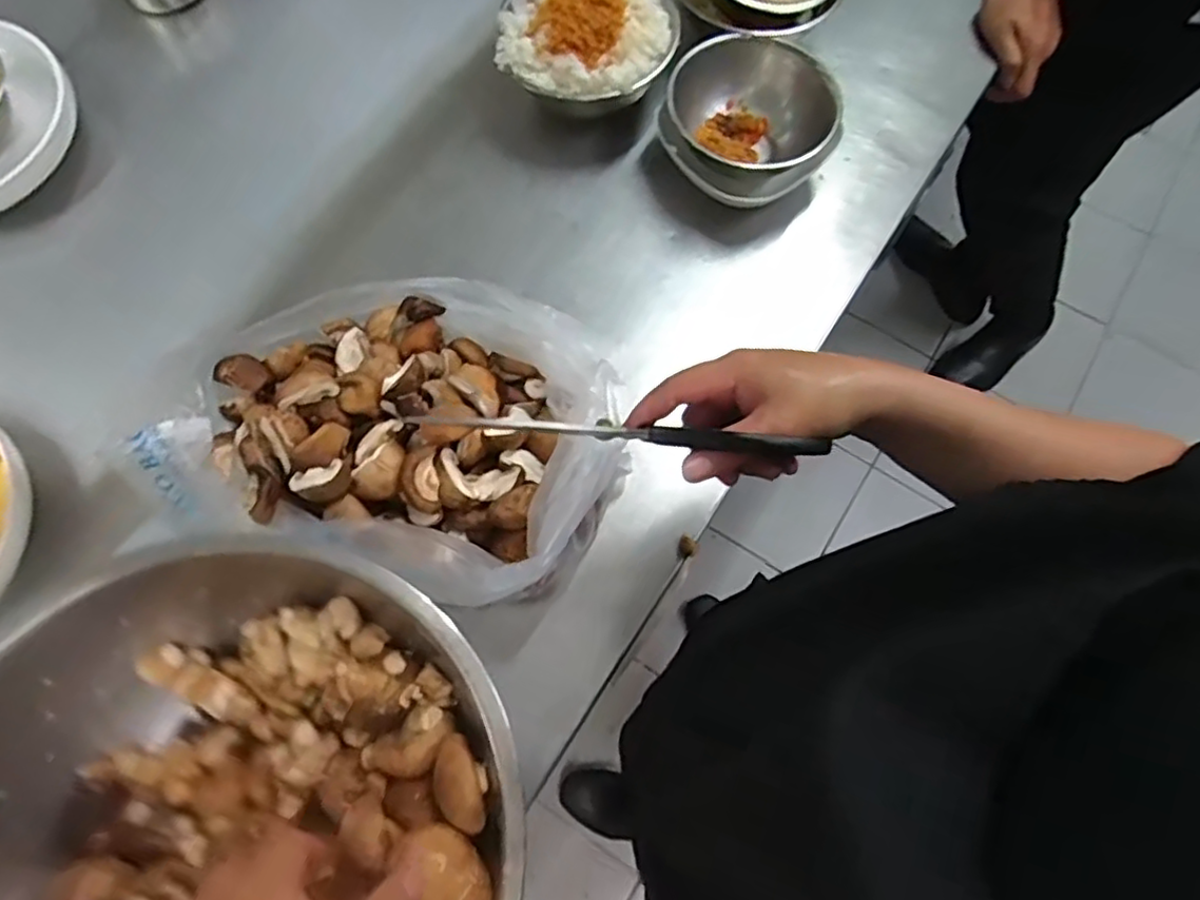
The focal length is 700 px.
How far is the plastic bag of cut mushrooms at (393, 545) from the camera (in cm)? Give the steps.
Edges: (177, 360), (621, 487)
Actual size ~ 35.9 cm
Size in pixels = sqrt((621 - 177)**2 + (487 - 360)**2) = 462 px
Depth = focal length * actual size / size in pixels = 700 * 35.9 / 462 = 54.4 cm
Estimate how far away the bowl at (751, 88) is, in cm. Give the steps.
Edges: (657, 121), (841, 121)
Actual size ~ 17.3 cm
Size in pixels = 841 - 657 = 184 px
Depth = focal length * actual size / size in pixels = 700 * 17.3 / 184 = 65.8 cm
